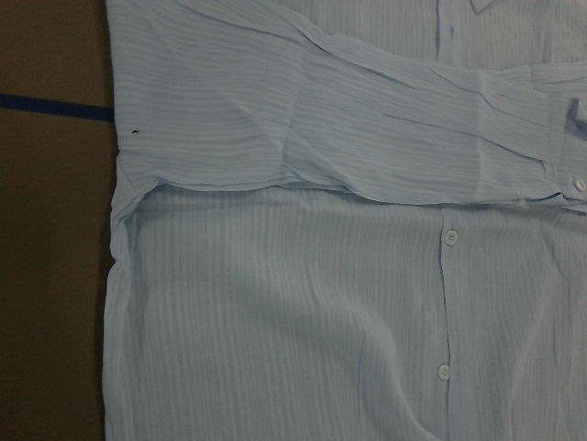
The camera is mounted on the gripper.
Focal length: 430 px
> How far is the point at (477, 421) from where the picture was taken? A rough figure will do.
34 cm
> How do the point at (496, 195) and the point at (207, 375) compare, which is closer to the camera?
the point at (207, 375)
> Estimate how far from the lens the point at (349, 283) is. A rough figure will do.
33 cm
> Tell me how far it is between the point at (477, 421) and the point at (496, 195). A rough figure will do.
19 cm
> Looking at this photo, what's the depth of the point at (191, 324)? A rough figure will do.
29 cm
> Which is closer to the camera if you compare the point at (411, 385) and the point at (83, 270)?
the point at (83, 270)
